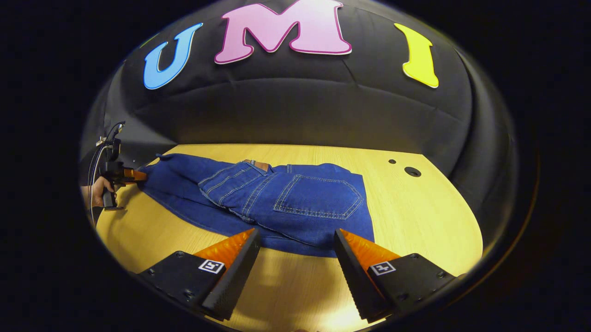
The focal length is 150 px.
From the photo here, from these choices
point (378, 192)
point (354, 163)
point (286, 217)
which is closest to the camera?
point (286, 217)

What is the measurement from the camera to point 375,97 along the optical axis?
0.32 meters

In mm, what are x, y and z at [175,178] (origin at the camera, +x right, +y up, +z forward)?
(-361, -31, 332)

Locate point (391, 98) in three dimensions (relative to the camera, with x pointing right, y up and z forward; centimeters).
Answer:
(26.8, 22.7, 30.9)

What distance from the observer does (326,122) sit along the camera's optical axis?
1.359 feet

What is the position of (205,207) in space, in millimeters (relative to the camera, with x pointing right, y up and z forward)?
(-185, -87, 249)

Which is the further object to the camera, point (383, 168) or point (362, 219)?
point (383, 168)

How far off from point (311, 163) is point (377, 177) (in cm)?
18.4

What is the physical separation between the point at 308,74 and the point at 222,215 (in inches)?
16.17

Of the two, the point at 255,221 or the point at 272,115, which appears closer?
the point at 255,221

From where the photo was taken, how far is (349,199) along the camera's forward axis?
218 millimetres

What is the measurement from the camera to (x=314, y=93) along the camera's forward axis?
1.133 feet

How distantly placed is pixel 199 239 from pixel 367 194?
33.5 cm

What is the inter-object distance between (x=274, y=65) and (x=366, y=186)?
408 millimetres

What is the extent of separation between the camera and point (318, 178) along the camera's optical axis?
277 millimetres

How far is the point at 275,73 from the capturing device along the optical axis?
308 mm

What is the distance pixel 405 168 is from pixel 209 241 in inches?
20.23

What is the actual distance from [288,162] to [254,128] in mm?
190

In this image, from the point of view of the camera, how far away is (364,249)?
0.10 m

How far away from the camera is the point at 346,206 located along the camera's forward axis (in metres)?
0.21

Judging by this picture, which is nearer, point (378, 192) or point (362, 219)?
point (362, 219)

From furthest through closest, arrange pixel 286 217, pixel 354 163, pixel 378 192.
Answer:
pixel 354 163 > pixel 378 192 > pixel 286 217

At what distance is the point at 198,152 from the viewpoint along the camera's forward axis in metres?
0.51
